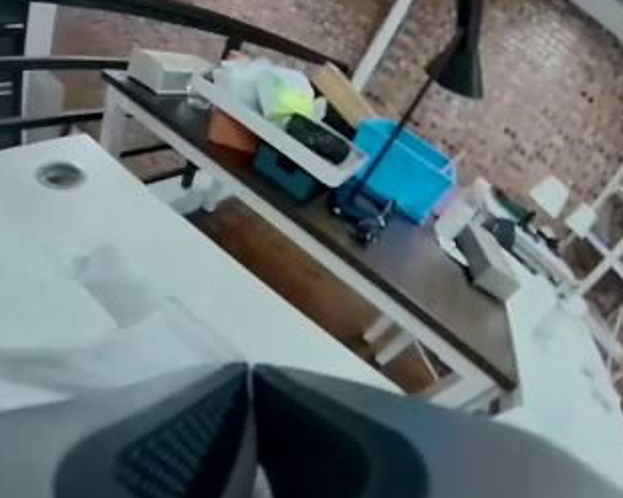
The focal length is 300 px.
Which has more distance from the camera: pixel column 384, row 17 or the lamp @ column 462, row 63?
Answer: pixel column 384, row 17
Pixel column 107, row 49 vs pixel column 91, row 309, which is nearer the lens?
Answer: pixel column 91, row 309
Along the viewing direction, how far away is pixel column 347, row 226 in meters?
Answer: 0.613
